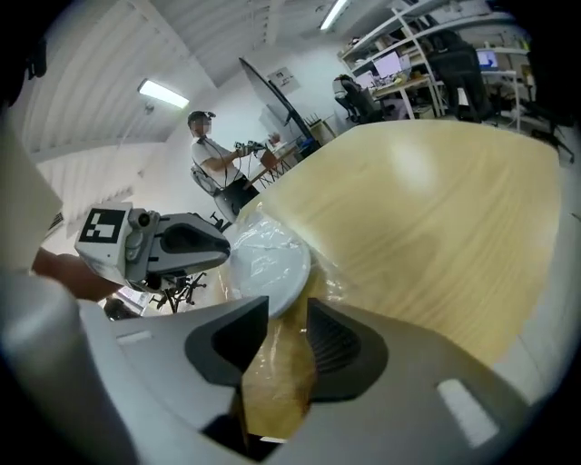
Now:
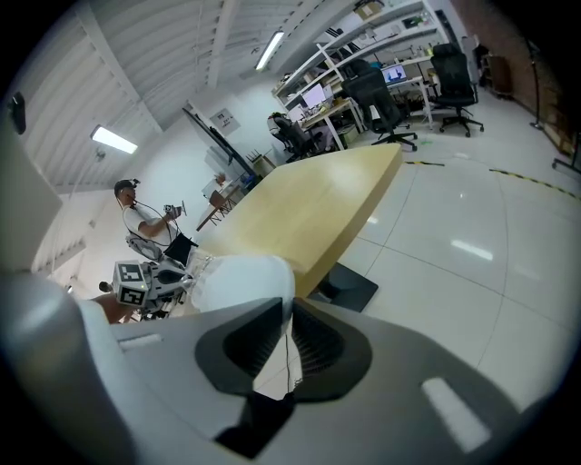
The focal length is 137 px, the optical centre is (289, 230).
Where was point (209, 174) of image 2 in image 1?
[262, 134]
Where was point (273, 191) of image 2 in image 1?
[367, 149]
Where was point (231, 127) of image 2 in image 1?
[291, 87]
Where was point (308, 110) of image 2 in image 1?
[379, 79]
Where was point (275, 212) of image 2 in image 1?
[390, 178]
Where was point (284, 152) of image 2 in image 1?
[346, 120]
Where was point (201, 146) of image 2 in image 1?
[257, 104]
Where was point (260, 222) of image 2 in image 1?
[358, 190]
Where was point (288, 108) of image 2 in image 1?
[355, 74]
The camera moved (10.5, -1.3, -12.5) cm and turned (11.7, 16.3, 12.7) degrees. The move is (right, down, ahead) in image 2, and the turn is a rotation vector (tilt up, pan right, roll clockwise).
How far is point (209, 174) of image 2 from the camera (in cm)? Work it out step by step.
Same point in image 1: (262, 134)
Lens distortion: too large to triangulate
Estimated depth ≈ 274.3 cm
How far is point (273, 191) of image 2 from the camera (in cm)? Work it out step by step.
Same point in image 1: (367, 149)
Lens distortion: too large to triangulate
Estimated depth ≈ 44.1 cm
